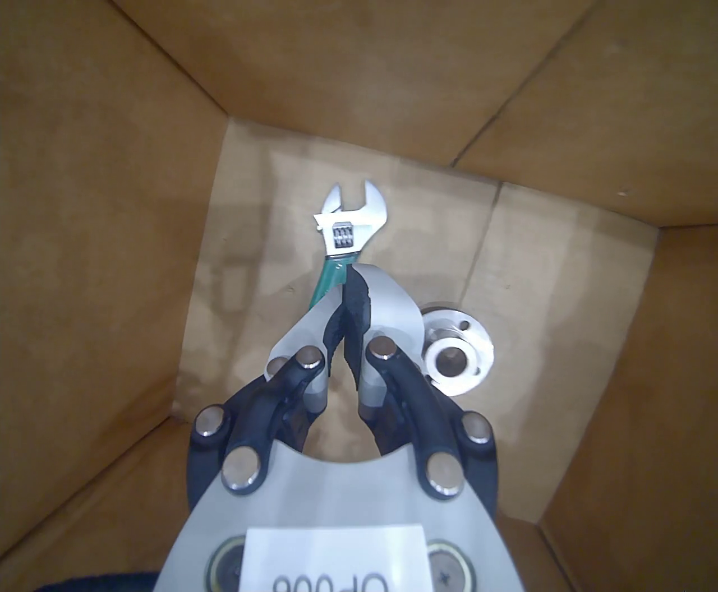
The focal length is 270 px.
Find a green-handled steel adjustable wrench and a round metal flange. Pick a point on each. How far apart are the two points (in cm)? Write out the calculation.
Green-handled steel adjustable wrench: at (345, 231), depth ≈ 16.5 cm
Round metal flange: at (457, 344), depth ≈ 15.1 cm
Difference across the image ≈ 9.2 cm
Depth difference = 16.5 - 15.1 = 1.4 cm
Total distance = sqrt(difference across the image^2 + depth difference^2) = sqrt(9.2^2 + 1.4^2) = 9.3 cm
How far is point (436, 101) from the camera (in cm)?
9.8
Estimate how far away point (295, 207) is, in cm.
17.2
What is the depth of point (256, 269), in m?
0.180
